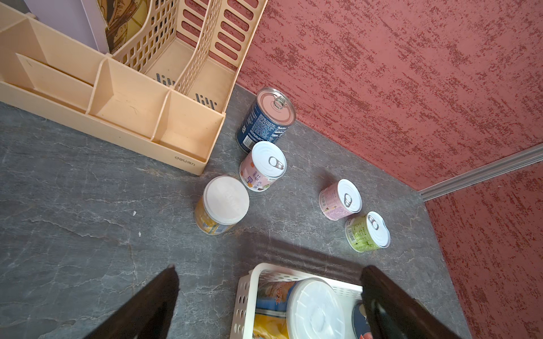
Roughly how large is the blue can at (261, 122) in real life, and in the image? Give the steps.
True size ≈ 13.3 cm
Endpoints: (240, 146), (286, 96)
Apparent size = √((286 - 240)² + (146 - 96)²) = 68 px
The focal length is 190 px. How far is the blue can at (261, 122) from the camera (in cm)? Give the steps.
Distance = focal length · true size / apparent size = 190 · 13.3 / 68 = 37.2 cm
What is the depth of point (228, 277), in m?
0.292
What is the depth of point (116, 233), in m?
0.249
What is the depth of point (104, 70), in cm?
24.9
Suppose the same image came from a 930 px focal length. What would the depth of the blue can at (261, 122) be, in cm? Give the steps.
Distance = focal length · true size / apparent size = 930 · 13.3 / 68 = 181.9 cm
